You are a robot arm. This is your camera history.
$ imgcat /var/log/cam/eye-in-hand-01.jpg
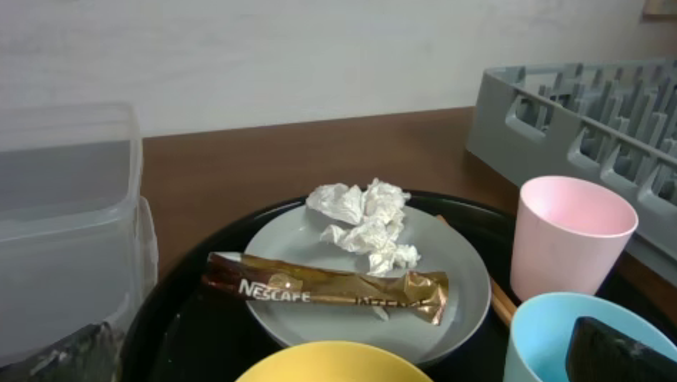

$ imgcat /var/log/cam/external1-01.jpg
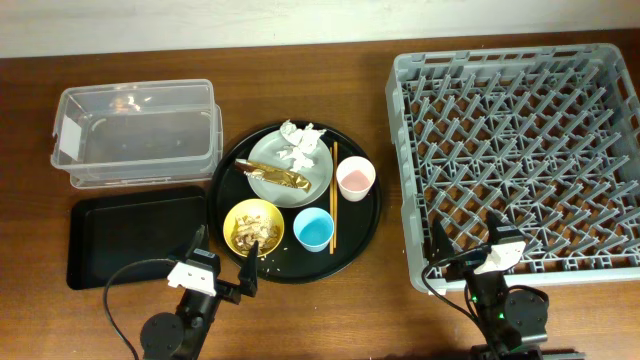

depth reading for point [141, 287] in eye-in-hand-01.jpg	331 mm
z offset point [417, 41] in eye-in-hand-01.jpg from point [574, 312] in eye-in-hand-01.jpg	420 mm
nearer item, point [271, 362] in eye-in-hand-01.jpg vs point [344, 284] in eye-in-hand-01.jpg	Point [271, 362] in eye-in-hand-01.jpg
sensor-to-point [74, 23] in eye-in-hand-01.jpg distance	507 mm
